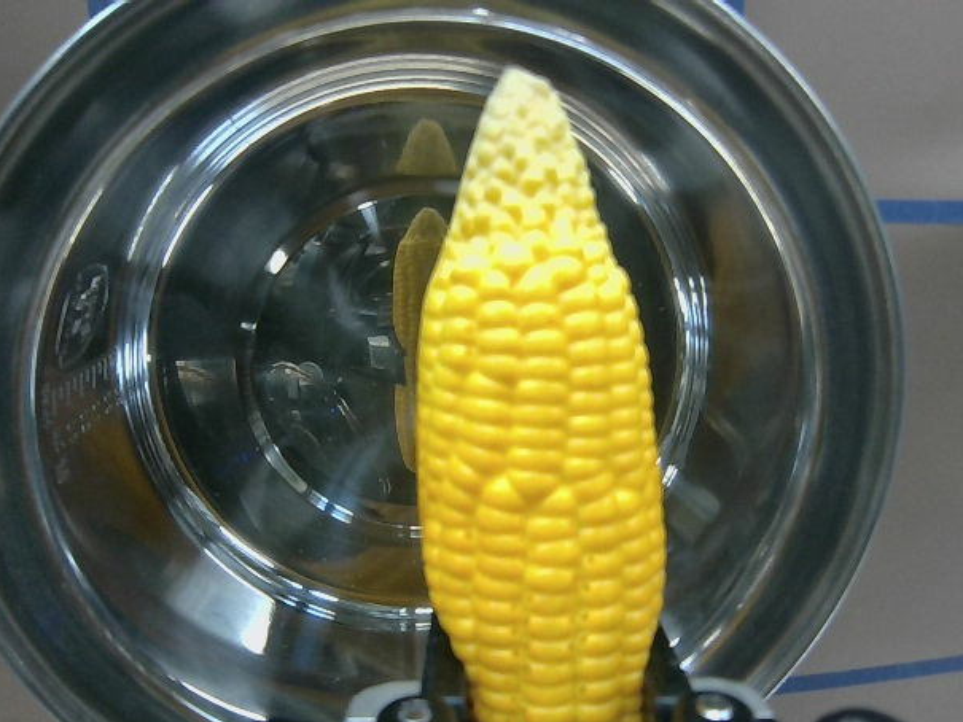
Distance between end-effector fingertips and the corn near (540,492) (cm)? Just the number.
6.0
